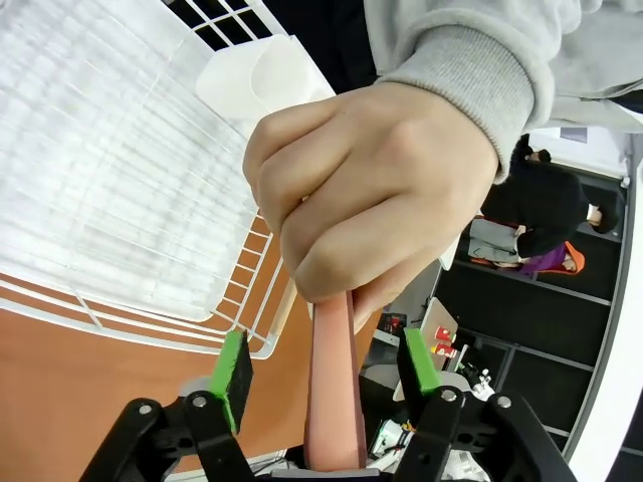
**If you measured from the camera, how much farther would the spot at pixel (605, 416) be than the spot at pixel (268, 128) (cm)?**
278.7

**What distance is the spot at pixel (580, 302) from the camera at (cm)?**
363.4

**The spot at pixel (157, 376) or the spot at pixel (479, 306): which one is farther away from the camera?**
spot at pixel (479, 306)

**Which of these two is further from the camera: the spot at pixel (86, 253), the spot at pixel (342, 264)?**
spot at pixel (86, 253)

